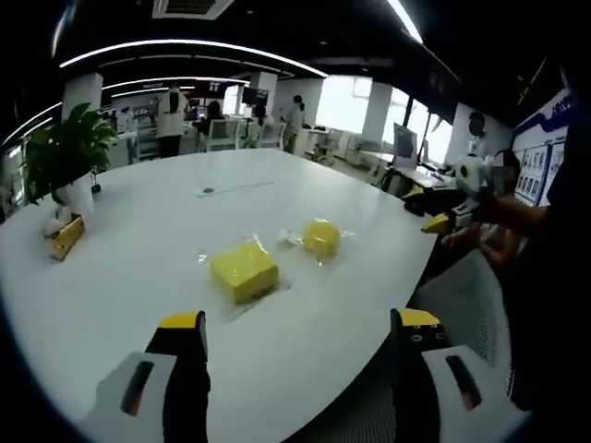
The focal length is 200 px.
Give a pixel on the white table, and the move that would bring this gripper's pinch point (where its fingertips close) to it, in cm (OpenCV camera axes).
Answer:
(138, 277), offset (-27.3, 4.4, 11.8)

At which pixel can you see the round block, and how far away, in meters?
(321, 237), 0.380 meters

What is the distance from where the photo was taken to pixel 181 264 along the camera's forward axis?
0.973ft

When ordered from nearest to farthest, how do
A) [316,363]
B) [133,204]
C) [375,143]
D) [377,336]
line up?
1. [316,363]
2. [377,336]
3. [133,204]
4. [375,143]

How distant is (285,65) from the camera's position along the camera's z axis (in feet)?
15.033

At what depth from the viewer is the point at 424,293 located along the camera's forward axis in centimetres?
30.4

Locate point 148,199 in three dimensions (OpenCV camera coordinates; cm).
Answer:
(-45.5, -6.8, 45.7)

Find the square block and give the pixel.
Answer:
(244, 269)

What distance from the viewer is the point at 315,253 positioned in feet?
1.276

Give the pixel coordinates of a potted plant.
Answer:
(65,152)

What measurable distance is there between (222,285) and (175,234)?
189 millimetres

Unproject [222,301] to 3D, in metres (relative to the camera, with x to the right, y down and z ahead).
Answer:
(-0.114, 0.117, 0.257)

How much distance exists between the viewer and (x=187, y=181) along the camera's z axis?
1.997 feet

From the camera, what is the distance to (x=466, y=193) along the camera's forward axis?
10.31 inches

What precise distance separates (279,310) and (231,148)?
2.844 meters

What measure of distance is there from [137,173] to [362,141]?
16.091 ft

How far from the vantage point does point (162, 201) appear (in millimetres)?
464

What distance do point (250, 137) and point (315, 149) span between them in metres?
2.029

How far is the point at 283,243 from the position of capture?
1.332 feet

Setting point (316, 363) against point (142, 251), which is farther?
point (142, 251)

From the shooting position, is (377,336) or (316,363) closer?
(316,363)
